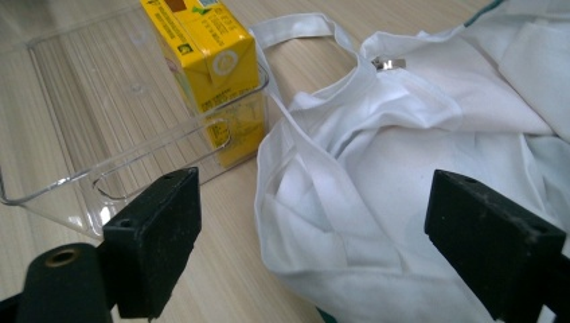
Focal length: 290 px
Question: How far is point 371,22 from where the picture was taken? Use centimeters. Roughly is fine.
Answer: 33 cm

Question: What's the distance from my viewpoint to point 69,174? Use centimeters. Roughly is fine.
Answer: 24 cm

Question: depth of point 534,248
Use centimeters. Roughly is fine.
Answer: 6 cm

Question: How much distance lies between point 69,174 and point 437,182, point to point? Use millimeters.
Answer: 271 mm

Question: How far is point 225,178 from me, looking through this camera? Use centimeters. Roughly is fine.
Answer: 24 cm

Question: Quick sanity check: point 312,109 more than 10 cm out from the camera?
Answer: yes

